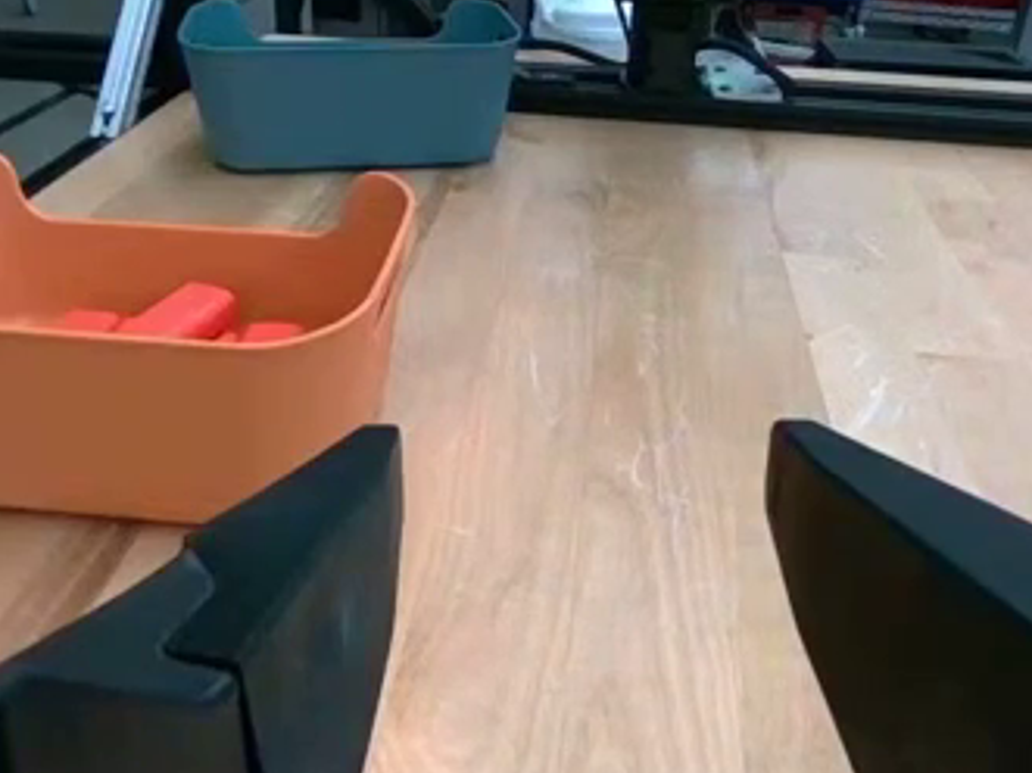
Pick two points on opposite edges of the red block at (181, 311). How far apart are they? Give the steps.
Real span: about 3.4 cm
Endpoints: (141, 311), (232, 311)
Apparent span = 232 - 141 = 91 px
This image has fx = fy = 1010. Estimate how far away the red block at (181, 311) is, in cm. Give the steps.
Depth = focal length * real span / apparent span = 1010 * 3.4 / 91 = 37.7 cm
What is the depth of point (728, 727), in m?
0.263
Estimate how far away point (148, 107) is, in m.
0.728
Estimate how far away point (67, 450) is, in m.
0.305
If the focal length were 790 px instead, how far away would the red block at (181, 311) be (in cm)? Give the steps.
Depth = focal length * real span / apparent span = 790 * 3.4 / 91 = 29.5 cm
